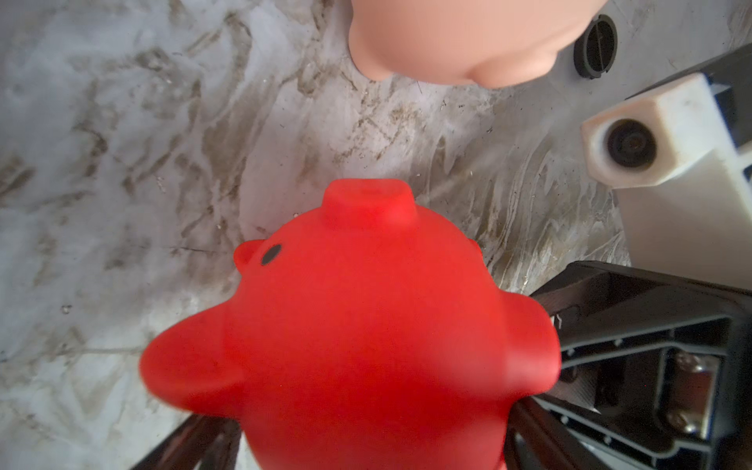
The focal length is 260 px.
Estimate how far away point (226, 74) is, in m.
0.115
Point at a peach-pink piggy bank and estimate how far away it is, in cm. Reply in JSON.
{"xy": [492, 43], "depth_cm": 8.2}
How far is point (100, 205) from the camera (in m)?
0.109
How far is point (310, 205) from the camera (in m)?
0.140
